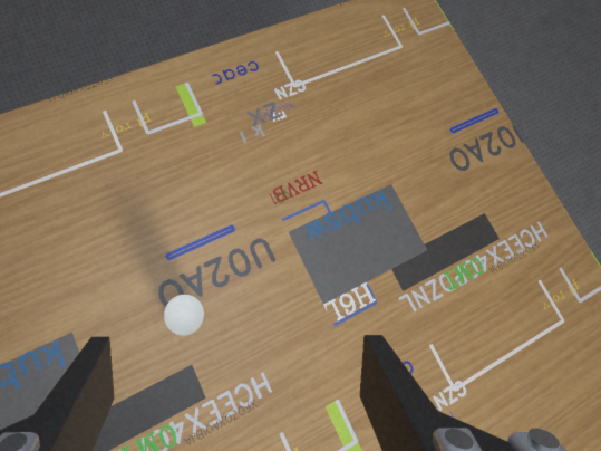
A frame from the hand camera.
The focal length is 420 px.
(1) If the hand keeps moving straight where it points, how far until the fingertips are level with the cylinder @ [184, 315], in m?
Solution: Approximately 0.215 m.
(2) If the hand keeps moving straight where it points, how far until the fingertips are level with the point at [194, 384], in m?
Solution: Approximately 0.249 m.
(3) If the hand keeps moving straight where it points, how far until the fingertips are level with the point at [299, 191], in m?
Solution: Approximately 0.351 m.
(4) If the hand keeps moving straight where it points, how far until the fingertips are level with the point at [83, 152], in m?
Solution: Approximately 0.340 m.
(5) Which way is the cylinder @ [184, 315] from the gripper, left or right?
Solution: The answer is left.
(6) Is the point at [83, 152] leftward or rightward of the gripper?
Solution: Pretty sure it's left.
